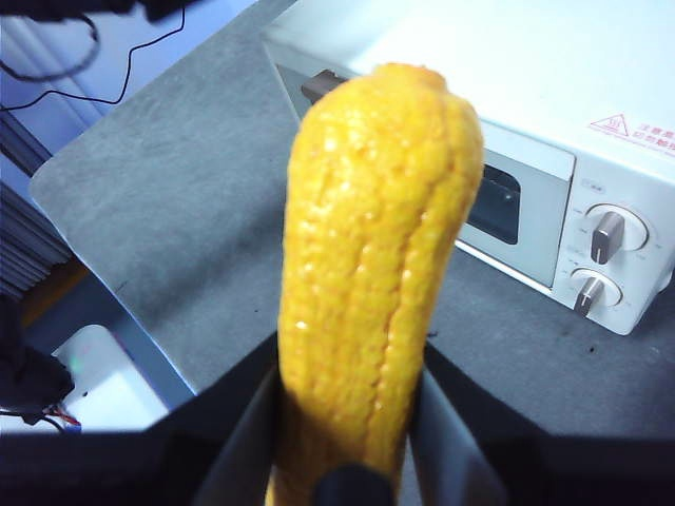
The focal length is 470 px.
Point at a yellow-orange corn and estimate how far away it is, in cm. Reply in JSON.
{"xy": [375, 263], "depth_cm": 8.6}
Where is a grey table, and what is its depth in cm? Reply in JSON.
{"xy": [179, 199], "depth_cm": 63.5}
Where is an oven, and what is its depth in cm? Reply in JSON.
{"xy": [550, 64], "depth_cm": 31.1}
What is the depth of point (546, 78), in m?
0.305
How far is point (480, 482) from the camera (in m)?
0.077
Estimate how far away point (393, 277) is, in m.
0.087
